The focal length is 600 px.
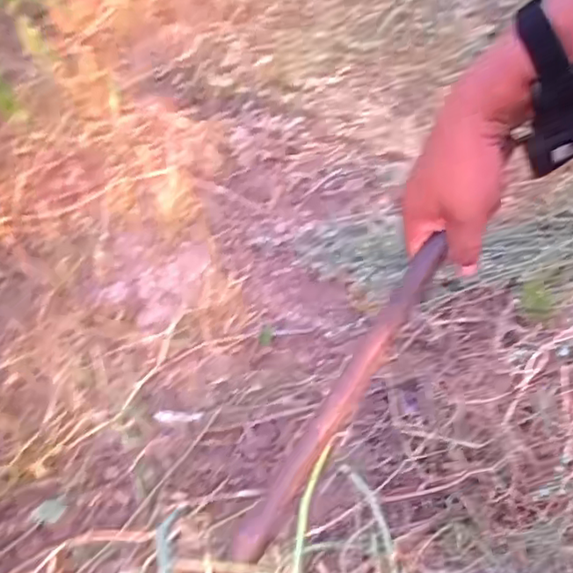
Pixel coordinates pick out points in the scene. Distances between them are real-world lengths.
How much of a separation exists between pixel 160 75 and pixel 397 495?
73.25 inches

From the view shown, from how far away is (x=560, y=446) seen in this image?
1.148 metres

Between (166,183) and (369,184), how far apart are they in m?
0.573

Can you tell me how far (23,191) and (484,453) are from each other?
1573mm

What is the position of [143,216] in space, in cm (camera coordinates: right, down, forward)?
(-38.5, -17.9, 177.5)

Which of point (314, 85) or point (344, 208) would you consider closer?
point (344, 208)

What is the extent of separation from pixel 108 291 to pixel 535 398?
108.9 cm

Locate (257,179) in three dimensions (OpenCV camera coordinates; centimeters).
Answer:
(-7.8, -30.3, 190.0)

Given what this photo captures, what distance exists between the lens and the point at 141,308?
61.47 inches

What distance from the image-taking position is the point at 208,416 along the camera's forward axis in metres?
1.418

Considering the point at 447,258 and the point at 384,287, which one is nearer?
the point at 447,258

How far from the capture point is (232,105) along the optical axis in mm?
2134

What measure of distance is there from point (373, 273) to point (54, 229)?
2.965 feet

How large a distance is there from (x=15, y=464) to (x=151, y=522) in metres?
0.329

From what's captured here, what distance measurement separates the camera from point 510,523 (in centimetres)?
106.7

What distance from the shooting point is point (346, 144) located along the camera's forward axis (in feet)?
6.336

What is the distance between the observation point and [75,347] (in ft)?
4.783

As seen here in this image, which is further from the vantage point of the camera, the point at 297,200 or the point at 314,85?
the point at 314,85

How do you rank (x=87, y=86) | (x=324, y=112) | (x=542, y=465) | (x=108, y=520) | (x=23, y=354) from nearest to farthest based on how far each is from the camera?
1. (x=542, y=465)
2. (x=108, y=520)
3. (x=23, y=354)
4. (x=324, y=112)
5. (x=87, y=86)

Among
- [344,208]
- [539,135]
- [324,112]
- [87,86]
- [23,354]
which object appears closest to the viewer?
[539,135]

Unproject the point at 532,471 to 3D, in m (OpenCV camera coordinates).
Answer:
(0.493, 0.367, 1.126)

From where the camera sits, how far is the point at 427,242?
1.603ft

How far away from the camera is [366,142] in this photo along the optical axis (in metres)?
1.920
